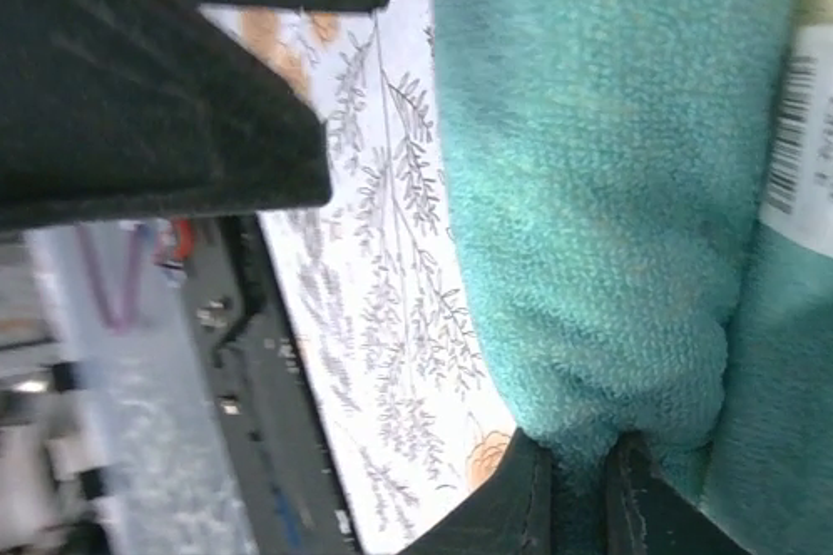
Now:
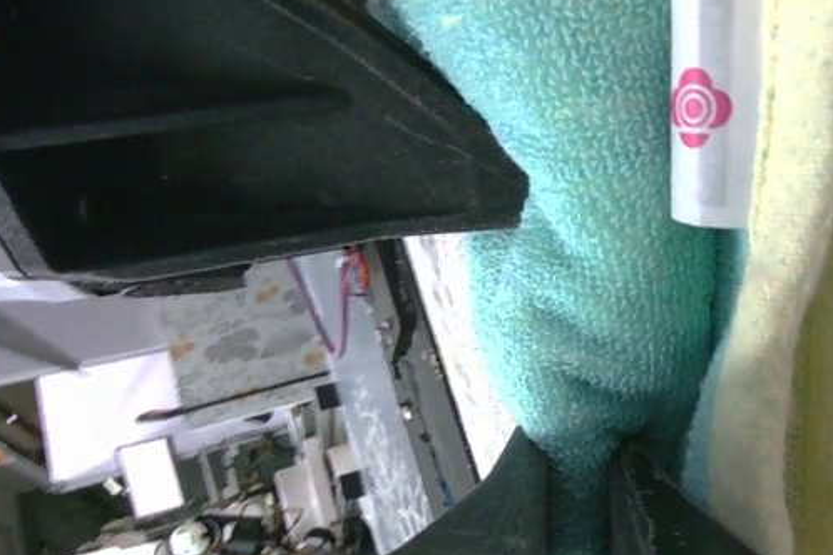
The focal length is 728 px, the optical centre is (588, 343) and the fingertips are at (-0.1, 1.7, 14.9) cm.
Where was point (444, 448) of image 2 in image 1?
[284, 450]
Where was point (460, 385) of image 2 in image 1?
[329, 382]
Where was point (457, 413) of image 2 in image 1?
[317, 412]
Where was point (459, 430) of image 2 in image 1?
[316, 431]
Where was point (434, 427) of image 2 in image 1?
[271, 425]
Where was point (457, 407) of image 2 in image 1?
[319, 405]
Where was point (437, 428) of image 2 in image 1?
[277, 427]
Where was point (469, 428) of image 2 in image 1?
[334, 430]
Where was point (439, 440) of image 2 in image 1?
[277, 440]
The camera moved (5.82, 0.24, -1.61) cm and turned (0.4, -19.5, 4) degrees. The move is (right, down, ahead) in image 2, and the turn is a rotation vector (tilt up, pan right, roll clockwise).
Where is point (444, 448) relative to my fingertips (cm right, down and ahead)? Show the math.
In image 1: (284, 450)
Lens distortion: small
Without the rotation = (284, 450) rotated by (-0.4, 19.5, -4) degrees = (555, 458)
Disparity in x = 555 − 444 = 111 px
Pixels from centre = 555 − 588 = -33 px
Depth = (focal length × move right − pixels from centre × move ahead) / disparity = (728 × 5.82 − (-33) × (-1.61)) / 111 = (4236.96 − 53.13) / 111 = 4183.83 / 111 = 37.7 cm
Right of the camera = (x − centre x) × depth / focal length = (444 − 588) × 37.7 / 728 = -7.5 cm
Down from the camera = (y − centre y) × depth / focal length = (448 − 343) × 37.7 / 728 = 5.4 cm
From the fingertips = (right, down, depth) − fingertips = (-7.5, 5.4, 37.7) − (-0.1, 1.7, 14.9) = (-7.4, 3.7, 22.8) cm
Between the fingers? no
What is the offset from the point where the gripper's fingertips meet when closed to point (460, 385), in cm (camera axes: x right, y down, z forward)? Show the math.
In image 1: (329, 382)
Lens distortion: small
Without the rotation = (329, 382) rotated by (-0.4, 19.5, -4) degrees = (590, 393)
Disparity in x = 590 − 460 = 130 px
Pixels from centre = 590 − 588 = 2 px
Depth = (focal length × move right − pixels from centre × move ahead) / disparity = (728 × 5.82 − 2 × (-1.61)) / 130 = (4236.96 − (-3.22)) / 130 = 4240.18 / 130 = 32.6 cm
Right of the camera = (x − centre x) × depth / focal length = (460 − 588) × 32.6 / 728 = -5.7 cm
Down from the camera = (y − centre y) × depth / focal length = (385 − 343) × 32.6 / 728 = 1.9 cm
From the fingertips = (right, down, depth) − fingertips = (-5.7, 1.9, 32.6) − (-0.1, 1.7, 14.9) = (-5.6, 0.2, 17.7) cm
Between the fingers? no
